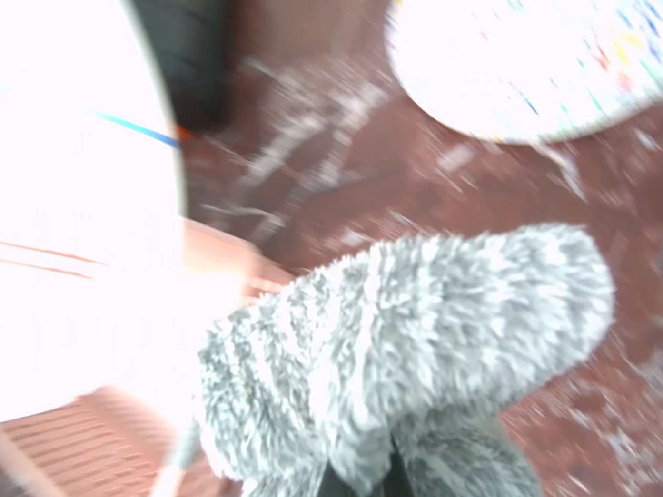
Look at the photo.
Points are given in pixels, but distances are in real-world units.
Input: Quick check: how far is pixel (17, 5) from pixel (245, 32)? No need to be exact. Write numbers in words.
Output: Thirty-eight centimetres
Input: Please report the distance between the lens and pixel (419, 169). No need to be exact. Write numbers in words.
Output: Twenty-nine centimetres
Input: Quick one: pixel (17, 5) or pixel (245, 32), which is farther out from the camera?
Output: Pixel (245, 32)
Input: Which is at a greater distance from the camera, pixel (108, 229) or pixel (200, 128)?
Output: Pixel (200, 128)
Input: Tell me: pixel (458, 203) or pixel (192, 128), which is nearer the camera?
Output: Pixel (458, 203)
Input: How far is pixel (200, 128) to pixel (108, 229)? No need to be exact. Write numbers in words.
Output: Twenty-nine centimetres
